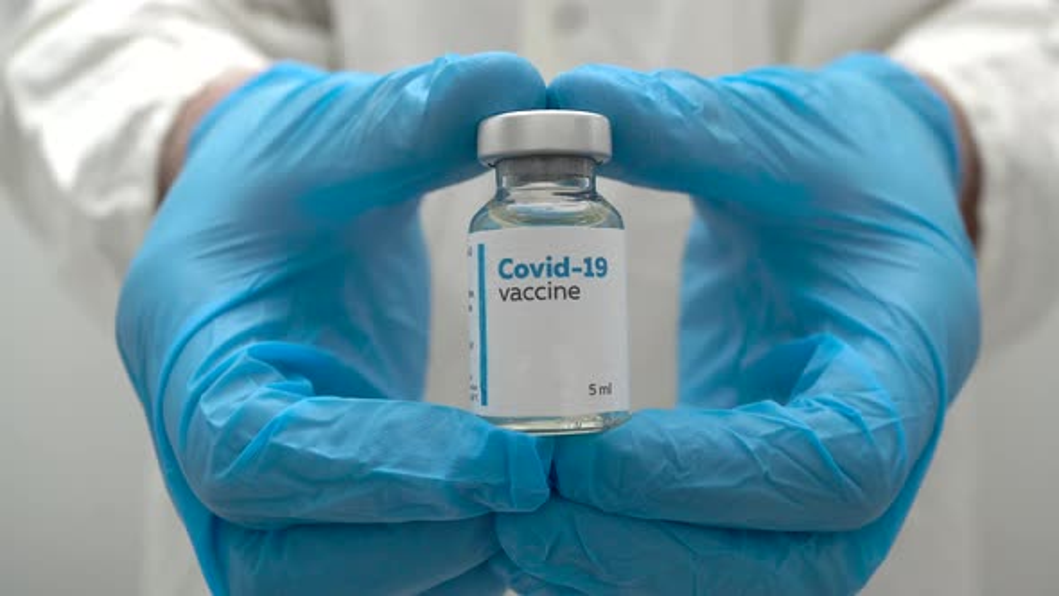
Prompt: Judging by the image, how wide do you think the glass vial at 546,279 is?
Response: 0.023 m

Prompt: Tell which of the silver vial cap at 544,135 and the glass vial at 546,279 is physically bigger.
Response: the glass vial

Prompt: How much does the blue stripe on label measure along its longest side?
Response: 0.024 m

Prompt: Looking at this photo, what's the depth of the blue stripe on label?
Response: 0.218 m

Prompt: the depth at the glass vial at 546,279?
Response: 0.211 m

